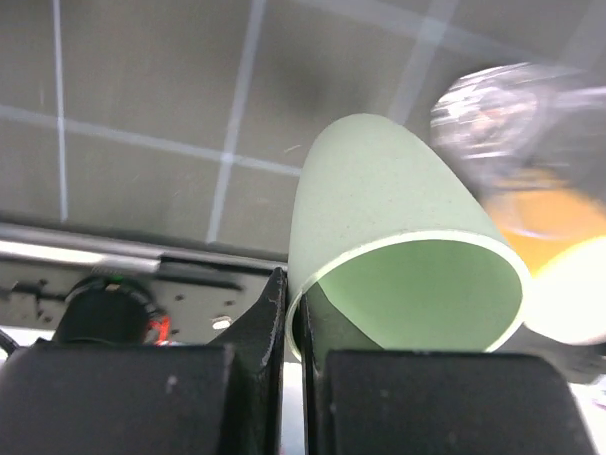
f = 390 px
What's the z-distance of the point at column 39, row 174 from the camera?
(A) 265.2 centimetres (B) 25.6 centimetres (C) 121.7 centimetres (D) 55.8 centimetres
(B) 25.6 centimetres

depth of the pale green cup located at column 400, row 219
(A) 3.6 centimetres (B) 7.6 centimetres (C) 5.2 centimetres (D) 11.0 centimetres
(D) 11.0 centimetres

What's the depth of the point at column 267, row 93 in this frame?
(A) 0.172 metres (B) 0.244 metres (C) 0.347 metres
(B) 0.244 metres

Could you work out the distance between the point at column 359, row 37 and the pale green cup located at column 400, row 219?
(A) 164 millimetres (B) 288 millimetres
(A) 164 millimetres

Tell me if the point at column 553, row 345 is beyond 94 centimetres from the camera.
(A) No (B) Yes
(A) No

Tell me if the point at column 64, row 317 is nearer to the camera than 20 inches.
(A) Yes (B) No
(A) Yes

